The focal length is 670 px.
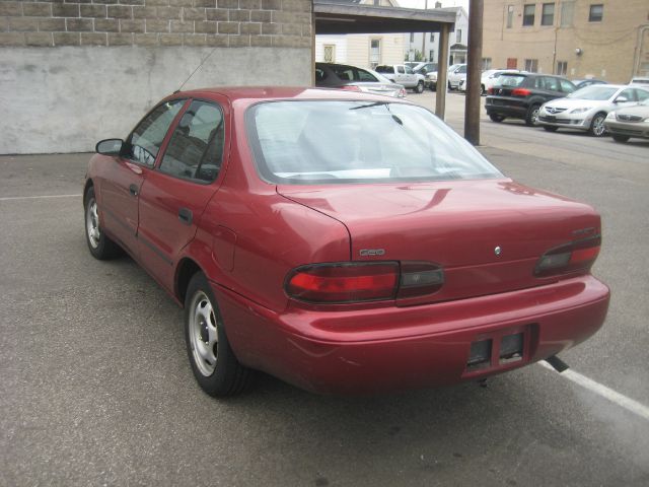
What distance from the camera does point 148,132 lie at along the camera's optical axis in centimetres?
470

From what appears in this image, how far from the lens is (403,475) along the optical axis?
2869mm

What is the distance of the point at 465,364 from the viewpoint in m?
2.81

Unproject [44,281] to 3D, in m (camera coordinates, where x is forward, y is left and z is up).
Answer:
(5.30, 2.21, -0.30)

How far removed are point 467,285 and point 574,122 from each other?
61.9 ft

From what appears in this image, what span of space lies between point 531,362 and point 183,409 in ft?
5.59

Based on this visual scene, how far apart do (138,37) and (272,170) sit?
10548 millimetres

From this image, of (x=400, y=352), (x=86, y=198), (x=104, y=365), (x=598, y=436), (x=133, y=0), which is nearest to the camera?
(x=400, y=352)

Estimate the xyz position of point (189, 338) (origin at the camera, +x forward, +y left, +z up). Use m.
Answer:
(3.64, 0.73, -0.51)

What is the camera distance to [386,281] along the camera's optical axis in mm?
2693

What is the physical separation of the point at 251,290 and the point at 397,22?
1513 cm

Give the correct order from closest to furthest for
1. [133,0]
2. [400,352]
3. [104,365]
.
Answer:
[400,352] → [104,365] → [133,0]

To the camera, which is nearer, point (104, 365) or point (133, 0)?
point (104, 365)

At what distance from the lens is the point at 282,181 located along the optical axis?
323cm

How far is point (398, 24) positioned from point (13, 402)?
1598 centimetres

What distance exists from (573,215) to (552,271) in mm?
287

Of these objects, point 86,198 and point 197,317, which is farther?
point 86,198

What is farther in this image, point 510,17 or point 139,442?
point 510,17

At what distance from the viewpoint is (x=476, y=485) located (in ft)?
9.22

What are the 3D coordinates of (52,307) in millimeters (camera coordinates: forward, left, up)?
(4723, 1913, -452)

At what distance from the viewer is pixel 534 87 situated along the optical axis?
22391 mm

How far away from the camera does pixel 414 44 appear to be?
255 feet

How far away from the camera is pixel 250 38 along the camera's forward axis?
44.2ft
